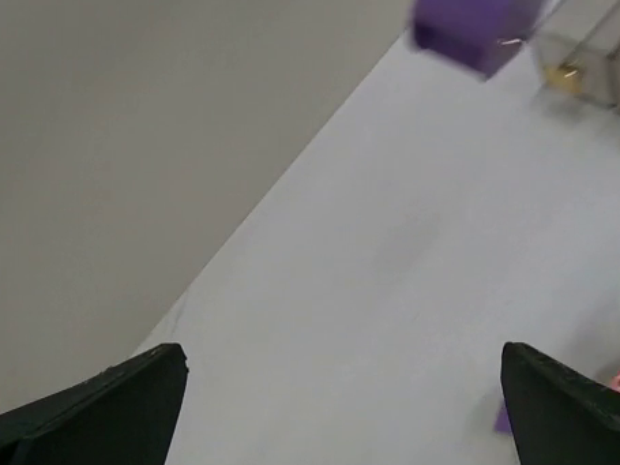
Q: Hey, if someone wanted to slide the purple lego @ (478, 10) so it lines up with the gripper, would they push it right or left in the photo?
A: left
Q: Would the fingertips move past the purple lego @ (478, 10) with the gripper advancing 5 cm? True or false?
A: False.
